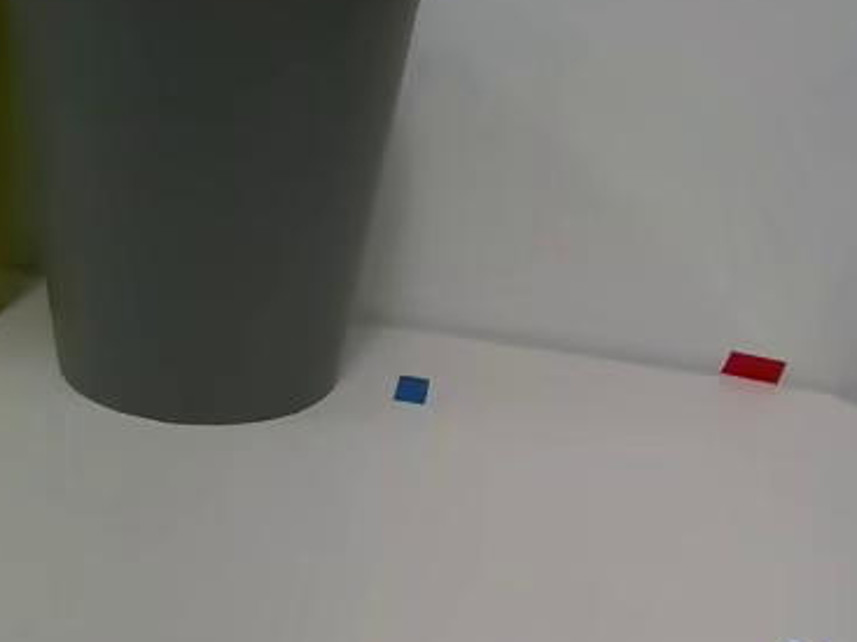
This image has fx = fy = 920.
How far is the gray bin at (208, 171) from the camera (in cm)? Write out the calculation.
True size: about 16.0 cm
Edges: (35, 154), (368, 214)
Size in the image = sqrt((368 - 35)^2 + (214 - 154)^2) = 338 px
Depth = focal length * true size / size in the image = 920 * 16.0 / 338 = 43.6 cm
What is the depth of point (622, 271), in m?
0.65
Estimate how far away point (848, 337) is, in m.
0.67
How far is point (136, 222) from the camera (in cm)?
42.1
